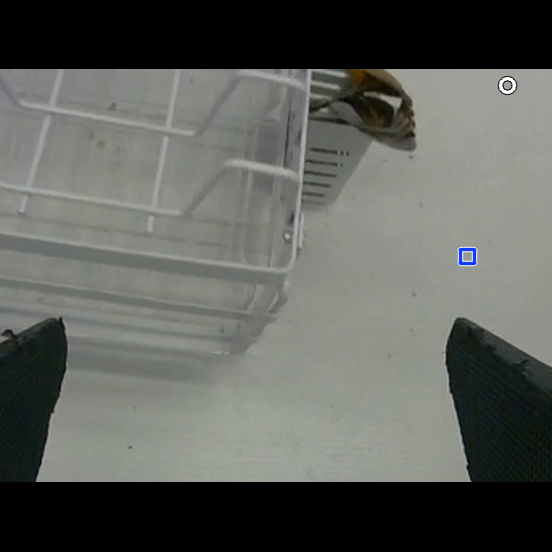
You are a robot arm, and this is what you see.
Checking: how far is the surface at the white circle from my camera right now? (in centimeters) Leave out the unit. 58.7
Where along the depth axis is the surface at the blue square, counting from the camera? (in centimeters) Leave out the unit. 51.3
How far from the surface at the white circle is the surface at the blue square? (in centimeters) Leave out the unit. 19.1
